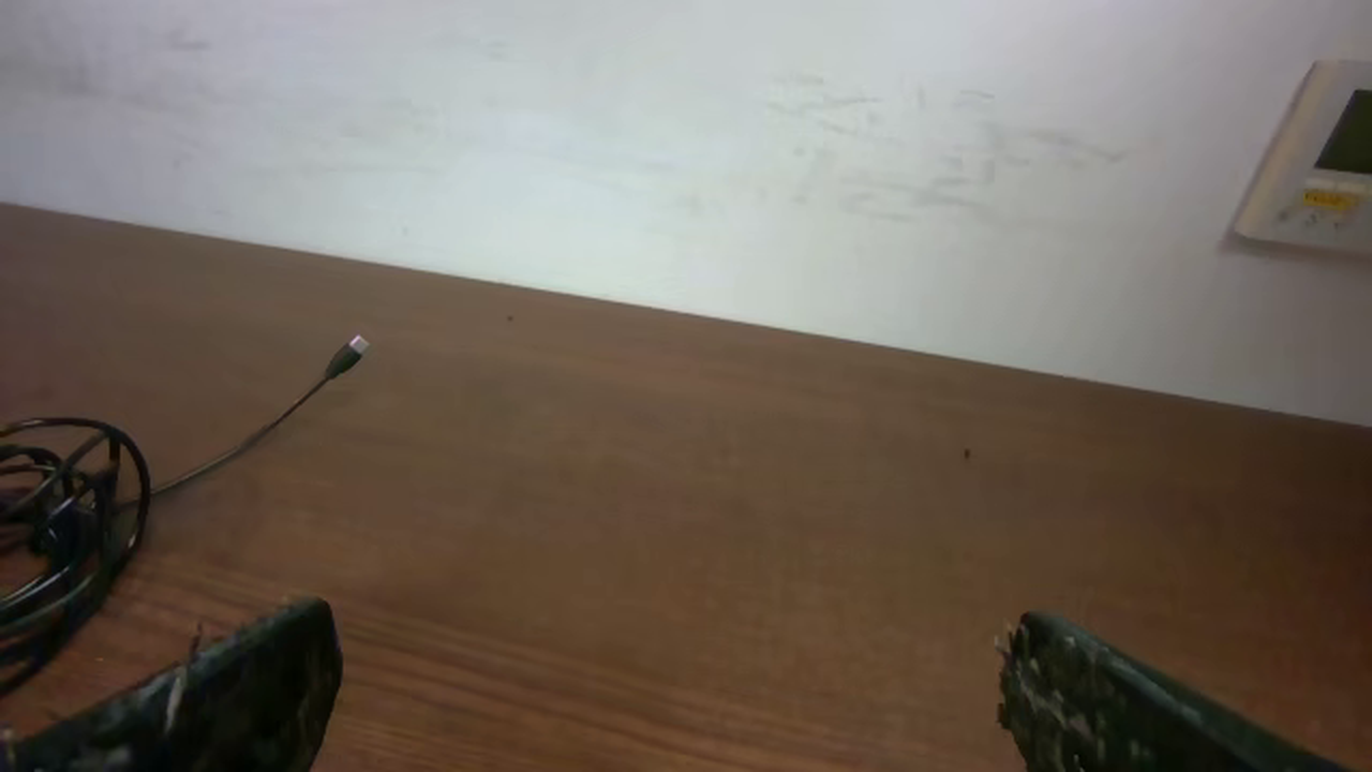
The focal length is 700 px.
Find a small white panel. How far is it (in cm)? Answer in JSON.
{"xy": [1313, 155], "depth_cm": 50.0}
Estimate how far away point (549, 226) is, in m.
0.622
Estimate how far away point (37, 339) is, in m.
0.470
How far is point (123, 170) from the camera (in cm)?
66.0
